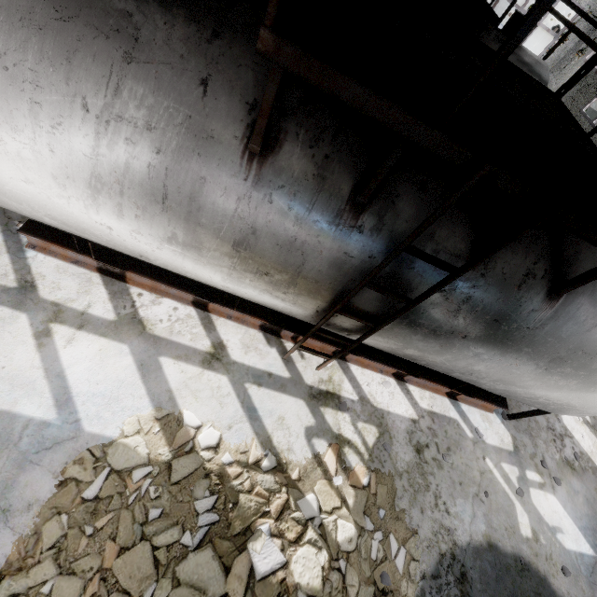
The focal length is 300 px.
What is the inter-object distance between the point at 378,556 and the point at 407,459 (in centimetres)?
145

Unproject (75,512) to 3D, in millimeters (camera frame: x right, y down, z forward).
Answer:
(-2434, 2332, 3252)

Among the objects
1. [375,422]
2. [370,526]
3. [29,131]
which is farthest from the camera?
[375,422]

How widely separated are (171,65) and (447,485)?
6762mm

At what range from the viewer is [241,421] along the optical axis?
4.36 m

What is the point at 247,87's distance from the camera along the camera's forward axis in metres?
2.47

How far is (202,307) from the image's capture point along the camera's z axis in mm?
4953

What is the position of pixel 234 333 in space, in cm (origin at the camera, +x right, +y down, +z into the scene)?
(-107, 58, 498)

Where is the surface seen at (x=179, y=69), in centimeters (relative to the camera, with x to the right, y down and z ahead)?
(-94, -181, 236)

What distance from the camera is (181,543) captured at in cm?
318

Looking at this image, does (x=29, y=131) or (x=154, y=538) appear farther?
(x=154, y=538)

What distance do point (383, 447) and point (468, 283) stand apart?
3.23 meters

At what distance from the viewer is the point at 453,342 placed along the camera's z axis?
3.76 meters

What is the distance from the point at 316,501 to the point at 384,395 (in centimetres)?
222

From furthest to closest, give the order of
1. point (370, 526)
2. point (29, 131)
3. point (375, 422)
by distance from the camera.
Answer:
point (375, 422)
point (370, 526)
point (29, 131)

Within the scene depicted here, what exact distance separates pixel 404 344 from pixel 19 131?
14.8 ft

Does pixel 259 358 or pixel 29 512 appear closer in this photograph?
pixel 29 512

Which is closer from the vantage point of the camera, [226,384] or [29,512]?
[29,512]

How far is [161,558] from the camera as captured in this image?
3.12 meters

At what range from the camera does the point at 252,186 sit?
2695 millimetres

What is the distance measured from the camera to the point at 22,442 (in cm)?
338

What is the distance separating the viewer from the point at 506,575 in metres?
4.77

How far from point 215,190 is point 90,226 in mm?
1585
